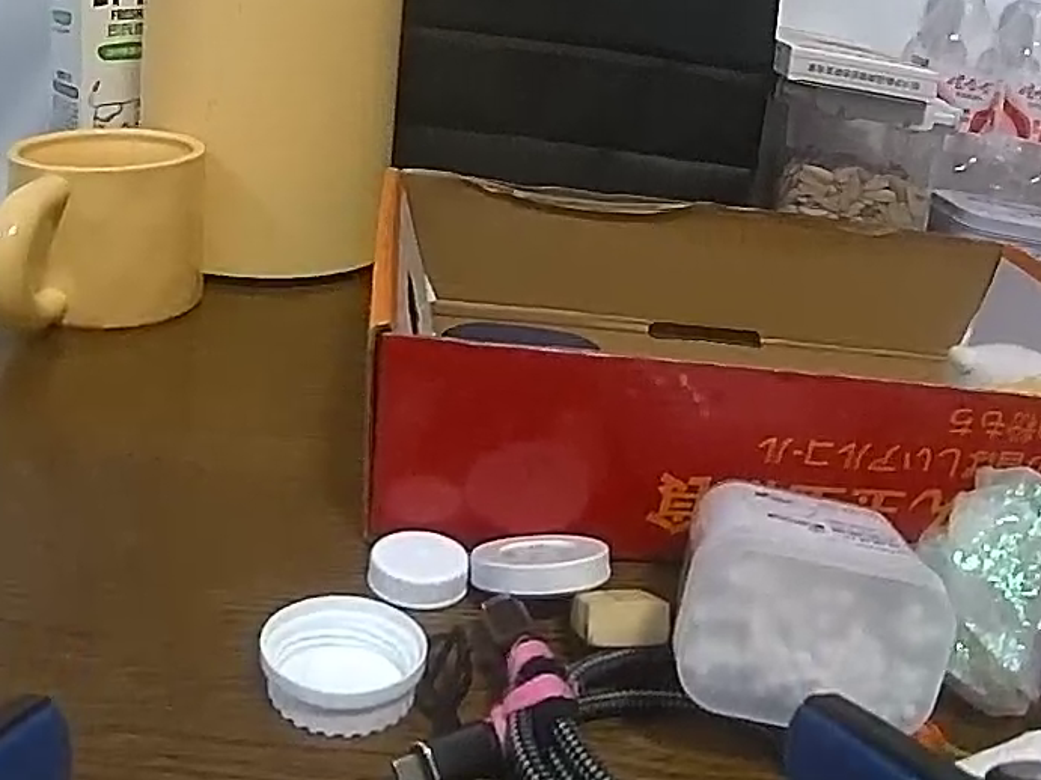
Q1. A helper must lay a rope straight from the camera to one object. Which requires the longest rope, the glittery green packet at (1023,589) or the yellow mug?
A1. the yellow mug

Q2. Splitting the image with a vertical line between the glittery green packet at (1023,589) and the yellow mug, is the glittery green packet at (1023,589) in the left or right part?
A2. right

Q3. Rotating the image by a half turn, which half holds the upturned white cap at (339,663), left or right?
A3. right

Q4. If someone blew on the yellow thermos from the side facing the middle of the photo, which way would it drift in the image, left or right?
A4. left

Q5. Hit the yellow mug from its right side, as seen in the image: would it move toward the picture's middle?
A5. no

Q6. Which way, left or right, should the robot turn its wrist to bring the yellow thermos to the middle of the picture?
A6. left

